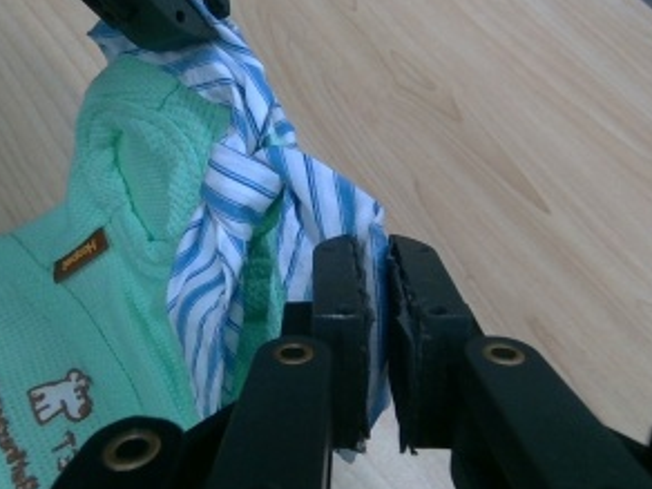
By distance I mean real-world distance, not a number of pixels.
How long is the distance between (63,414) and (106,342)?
0.03 metres

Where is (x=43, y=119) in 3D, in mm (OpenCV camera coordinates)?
(-145, -64, 249)

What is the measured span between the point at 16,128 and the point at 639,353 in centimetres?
33.0

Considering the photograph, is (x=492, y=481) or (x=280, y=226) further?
(x=280, y=226)

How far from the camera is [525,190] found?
10.39 inches

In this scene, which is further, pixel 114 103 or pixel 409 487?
pixel 409 487

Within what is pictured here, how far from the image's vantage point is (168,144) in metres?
0.14

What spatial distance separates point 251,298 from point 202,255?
0.01m

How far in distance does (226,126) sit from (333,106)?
150 millimetres

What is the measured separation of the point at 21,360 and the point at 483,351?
20.5 cm

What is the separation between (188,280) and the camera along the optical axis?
0.10 meters

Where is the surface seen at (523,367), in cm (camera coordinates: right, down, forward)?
(2.7, 1.7, 6.5)

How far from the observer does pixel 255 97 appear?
0.13 meters

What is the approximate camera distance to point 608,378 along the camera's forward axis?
8.98 inches

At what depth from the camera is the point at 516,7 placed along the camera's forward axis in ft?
1.05

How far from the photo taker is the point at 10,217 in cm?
22.7

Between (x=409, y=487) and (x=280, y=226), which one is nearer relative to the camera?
(x=280, y=226)

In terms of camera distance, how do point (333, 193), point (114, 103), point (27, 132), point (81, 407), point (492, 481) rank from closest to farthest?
1. point (492, 481)
2. point (333, 193)
3. point (114, 103)
4. point (81, 407)
5. point (27, 132)

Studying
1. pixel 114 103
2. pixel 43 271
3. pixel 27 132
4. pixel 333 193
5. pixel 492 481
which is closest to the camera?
pixel 492 481

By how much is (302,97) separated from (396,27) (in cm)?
8.2

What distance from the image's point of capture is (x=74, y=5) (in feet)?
0.92

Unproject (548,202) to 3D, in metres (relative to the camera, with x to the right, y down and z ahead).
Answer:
(0.121, -0.023, 0.263)

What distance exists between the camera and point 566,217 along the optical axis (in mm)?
260
